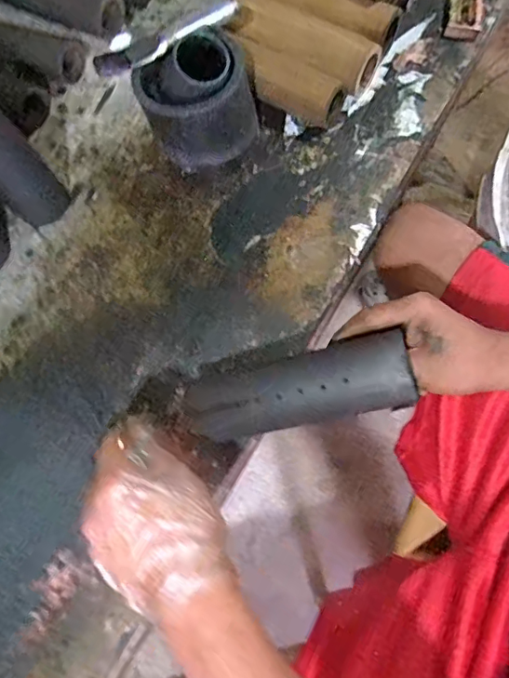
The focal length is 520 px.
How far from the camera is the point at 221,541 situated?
34.5 centimetres

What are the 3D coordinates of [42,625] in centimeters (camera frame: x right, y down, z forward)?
(-16.3, 22.0, 43.8)

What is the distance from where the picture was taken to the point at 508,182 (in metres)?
0.577

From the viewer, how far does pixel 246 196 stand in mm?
526

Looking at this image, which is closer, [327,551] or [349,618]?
[349,618]

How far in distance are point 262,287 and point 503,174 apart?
1.080ft

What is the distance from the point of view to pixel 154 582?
13.14 inches

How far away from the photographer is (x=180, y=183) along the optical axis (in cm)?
53.9

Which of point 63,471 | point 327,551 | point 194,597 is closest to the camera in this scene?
point 194,597

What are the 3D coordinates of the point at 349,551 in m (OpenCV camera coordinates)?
(0.162, 0.356, 0.916)

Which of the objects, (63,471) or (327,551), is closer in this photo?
(63,471)

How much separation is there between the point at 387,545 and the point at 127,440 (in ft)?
2.237

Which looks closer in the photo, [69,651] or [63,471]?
[69,651]

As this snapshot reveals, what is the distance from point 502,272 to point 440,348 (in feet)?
0.580

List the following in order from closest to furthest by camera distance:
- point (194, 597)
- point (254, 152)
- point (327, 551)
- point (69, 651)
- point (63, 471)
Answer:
point (194, 597), point (69, 651), point (63, 471), point (254, 152), point (327, 551)

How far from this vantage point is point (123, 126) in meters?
0.564

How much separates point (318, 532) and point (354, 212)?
2.036 ft

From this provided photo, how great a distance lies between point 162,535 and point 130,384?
7.11 inches

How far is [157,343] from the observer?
49.6 centimetres

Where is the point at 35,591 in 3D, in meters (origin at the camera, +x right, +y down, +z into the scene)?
(-0.173, 0.198, 0.447)

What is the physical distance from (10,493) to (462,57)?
627mm

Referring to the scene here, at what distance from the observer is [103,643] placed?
1.408 feet

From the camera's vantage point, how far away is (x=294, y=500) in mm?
946
